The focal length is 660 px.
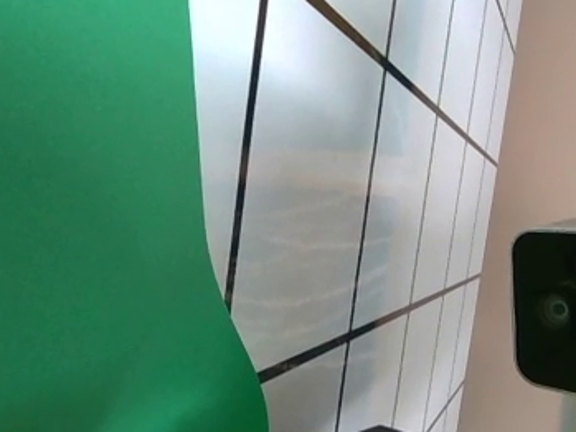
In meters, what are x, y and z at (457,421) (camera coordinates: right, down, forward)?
(0.159, 0.192, 0.603)

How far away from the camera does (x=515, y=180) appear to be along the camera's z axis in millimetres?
641

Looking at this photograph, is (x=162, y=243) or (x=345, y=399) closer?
(x=162, y=243)

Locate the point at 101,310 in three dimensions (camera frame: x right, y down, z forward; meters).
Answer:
(-0.030, 0.015, 0.102)

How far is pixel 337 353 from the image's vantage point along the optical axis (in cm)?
23.2

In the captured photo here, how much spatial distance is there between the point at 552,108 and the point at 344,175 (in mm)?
490

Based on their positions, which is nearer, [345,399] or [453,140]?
[345,399]

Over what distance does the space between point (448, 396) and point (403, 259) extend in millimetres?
253

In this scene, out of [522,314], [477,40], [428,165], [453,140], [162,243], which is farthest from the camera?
[477,40]

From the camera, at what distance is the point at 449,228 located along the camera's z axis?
41.5cm

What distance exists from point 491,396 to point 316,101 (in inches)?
21.26

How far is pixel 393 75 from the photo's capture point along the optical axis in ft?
0.827

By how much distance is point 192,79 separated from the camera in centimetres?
11.9

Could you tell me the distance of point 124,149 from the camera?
0.104 meters

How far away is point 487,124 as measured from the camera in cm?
50.7

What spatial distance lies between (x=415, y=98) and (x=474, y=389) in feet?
1.455

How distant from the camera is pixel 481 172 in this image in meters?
0.506

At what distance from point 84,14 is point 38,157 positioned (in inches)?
0.86

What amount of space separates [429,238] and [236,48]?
0.239 meters

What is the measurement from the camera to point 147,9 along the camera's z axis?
106 millimetres

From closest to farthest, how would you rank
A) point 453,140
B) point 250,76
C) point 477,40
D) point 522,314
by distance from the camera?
1. point 250,76
2. point 522,314
3. point 453,140
4. point 477,40

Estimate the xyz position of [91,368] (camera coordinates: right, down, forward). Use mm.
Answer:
(-31, 24, 101)

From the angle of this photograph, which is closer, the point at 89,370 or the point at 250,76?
the point at 89,370
